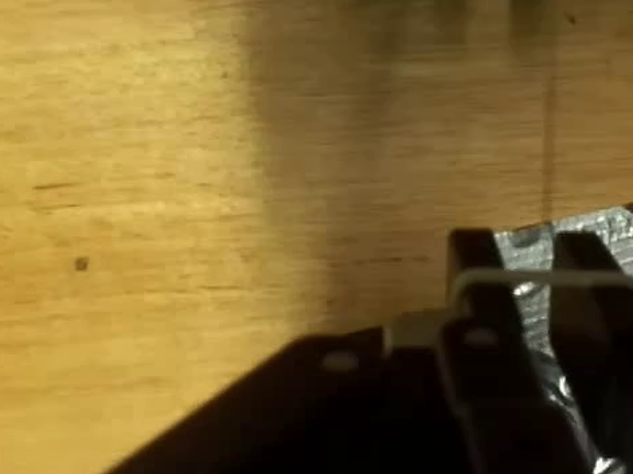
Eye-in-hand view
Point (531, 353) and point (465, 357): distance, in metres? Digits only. 0.011
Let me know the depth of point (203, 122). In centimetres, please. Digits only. 26.1
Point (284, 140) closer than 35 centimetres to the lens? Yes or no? yes
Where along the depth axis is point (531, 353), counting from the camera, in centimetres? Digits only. 12.9
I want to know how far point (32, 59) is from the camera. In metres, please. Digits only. 0.256
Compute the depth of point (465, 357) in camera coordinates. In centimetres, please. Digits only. 12.3
